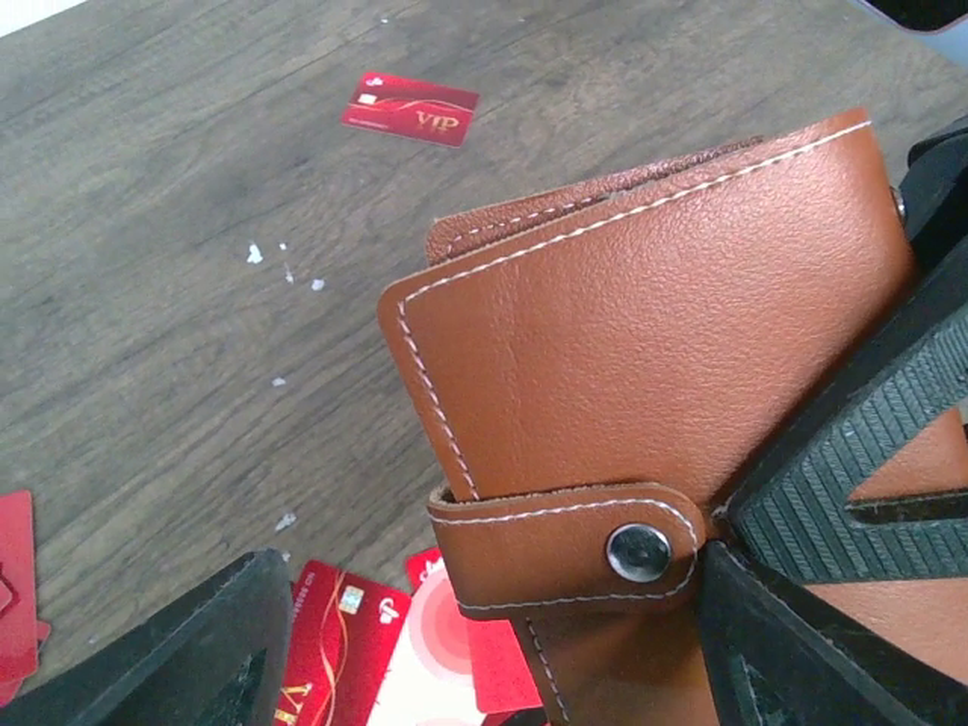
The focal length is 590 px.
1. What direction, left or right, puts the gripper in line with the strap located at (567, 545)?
right
